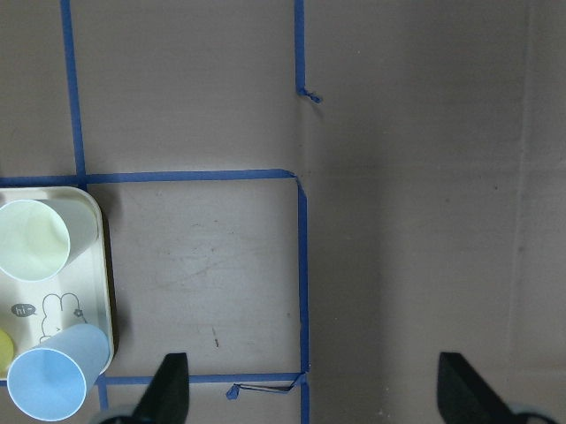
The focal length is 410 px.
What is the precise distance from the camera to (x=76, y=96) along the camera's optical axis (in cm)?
43.6

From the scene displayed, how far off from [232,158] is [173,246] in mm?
119

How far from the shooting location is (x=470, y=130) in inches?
17.37

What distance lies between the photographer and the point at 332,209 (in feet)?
1.49

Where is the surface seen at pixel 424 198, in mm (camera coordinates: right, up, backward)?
(153, 17, -452)

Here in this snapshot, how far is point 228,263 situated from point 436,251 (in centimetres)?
23.5

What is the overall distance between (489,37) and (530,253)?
0.791 feet

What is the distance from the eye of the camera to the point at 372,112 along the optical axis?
43.8cm

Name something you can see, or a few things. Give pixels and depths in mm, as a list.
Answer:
- green cup (33,240): 448 mm
- blue cup (49,387): 432 mm

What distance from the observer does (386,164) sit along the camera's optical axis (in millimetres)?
447

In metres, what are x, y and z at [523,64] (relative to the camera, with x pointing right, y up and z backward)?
(0.252, 0.158, -0.431)

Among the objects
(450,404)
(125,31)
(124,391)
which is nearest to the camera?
(450,404)

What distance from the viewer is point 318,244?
0.46m

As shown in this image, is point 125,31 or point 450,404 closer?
point 450,404

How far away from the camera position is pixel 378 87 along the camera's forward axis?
43.4cm

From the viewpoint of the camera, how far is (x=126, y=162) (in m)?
0.45

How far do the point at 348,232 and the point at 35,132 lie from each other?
0.36 meters

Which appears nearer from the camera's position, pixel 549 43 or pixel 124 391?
pixel 549 43
